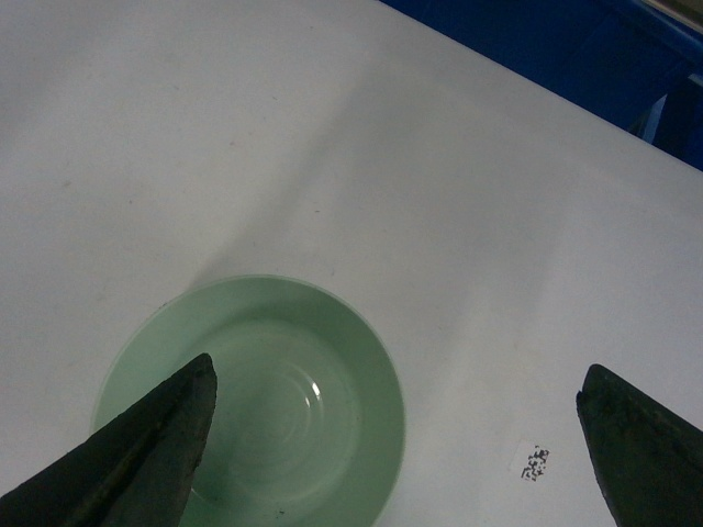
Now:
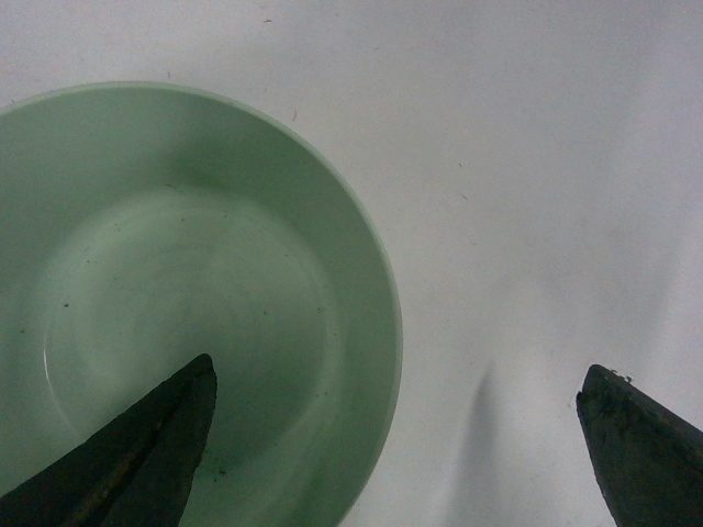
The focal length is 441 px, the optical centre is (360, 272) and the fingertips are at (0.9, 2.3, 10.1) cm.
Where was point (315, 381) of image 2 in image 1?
[344, 452]
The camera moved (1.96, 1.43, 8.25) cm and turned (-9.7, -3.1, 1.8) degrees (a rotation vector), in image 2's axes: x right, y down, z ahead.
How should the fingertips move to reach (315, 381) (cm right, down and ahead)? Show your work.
In image 1: (344, 452)
Lens distortion: small
Without the rotation = (344, 452) rotated by (9.7, 3.1, -1.8) degrees = (372, 370)
Disparity in x = 372 - 315 = 57 px
Pixels from centre = 372 - 360 = 12 px
Depth = (focal length * move right - pixels from centre * move ahead) / disparity = (441 * 1.96 - 12 * 8.25) / 57 = (864.36 - 99) / 57 = 765.36 / 57 = 13.4 cm
Right of the camera = (x - centre x) * depth / focal length = (315 - 360) * 13.4 / 441 = -1.4 cm
Down from the camera = (y - centre y) * depth / focal length = (381 - 272) * 13.4 / 441 = 3.3 cm
From the fingertips = (right, down, depth) - fingertips = (-1.4, 3.3, 13.4) - (0.9, 2.3, 10.1) = (-2.3, 1.0, 3.3) cm
Would the fingertips close on that exact spot? no
